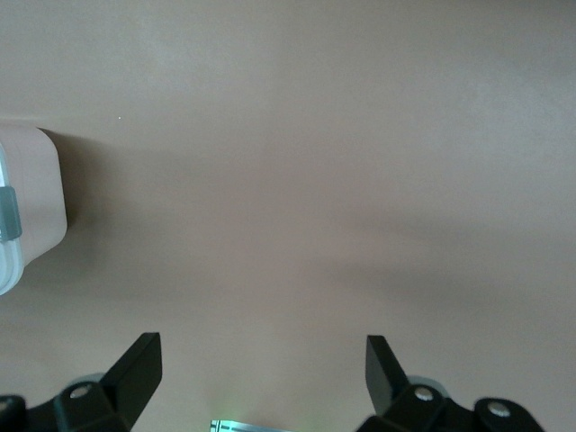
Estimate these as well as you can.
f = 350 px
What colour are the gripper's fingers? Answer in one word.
Black
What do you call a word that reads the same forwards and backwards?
It is called a palindrome.
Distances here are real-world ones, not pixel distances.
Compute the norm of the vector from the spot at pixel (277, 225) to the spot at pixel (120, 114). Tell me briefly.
Approximately 291 millimetres.
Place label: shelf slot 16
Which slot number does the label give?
The label gives slot 16.
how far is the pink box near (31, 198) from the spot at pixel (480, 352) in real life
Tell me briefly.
Best guess: 743 millimetres.
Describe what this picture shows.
Two dark gripper fingers reach in over a plain pale surface, with part of a light container with a clip at the left edge and a sliver of something shiny and bluish-green at the bottom.
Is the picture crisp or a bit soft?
The picture is a bit soft, with little fine detail.
